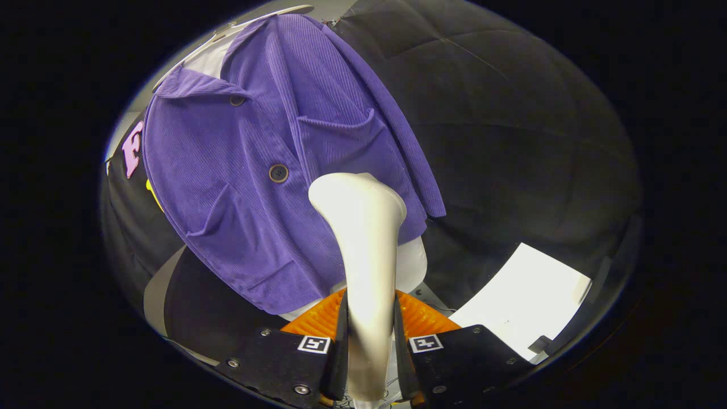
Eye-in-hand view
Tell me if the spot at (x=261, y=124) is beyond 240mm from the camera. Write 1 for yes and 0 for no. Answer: 0
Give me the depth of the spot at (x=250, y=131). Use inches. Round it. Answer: The spot at (x=250, y=131) sits 6in from the camera.
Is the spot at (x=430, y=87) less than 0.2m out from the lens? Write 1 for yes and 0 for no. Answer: 0
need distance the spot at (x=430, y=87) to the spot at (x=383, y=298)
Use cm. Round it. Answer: The spot at (x=430, y=87) and the spot at (x=383, y=298) are 69cm apart.
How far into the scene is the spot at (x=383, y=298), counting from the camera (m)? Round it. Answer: The spot at (x=383, y=298) sits 0.11m from the camera.
